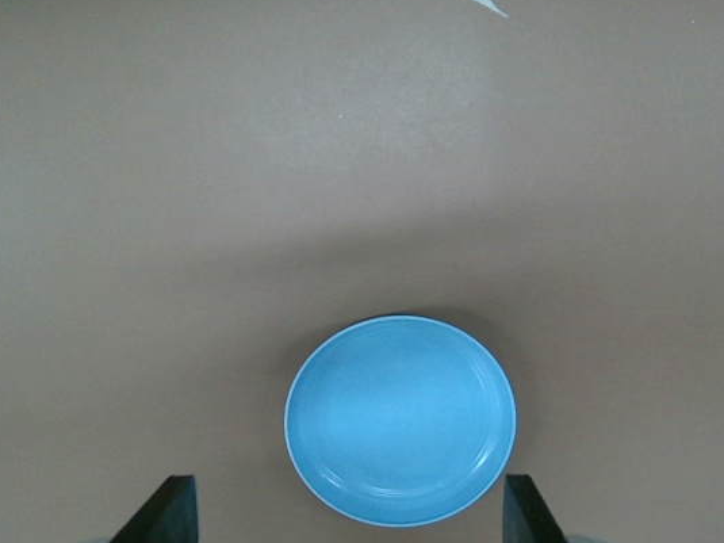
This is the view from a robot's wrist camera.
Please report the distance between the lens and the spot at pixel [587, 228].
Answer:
0.435m
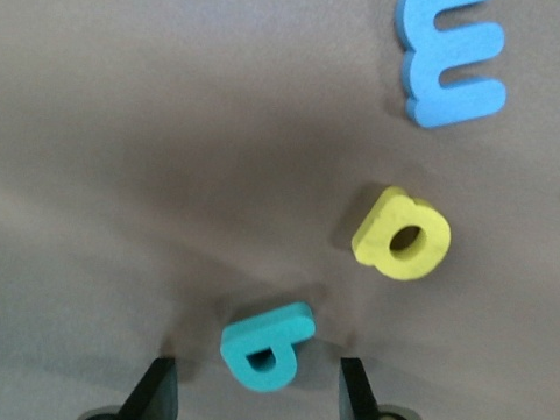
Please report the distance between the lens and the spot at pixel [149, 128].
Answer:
0.121m
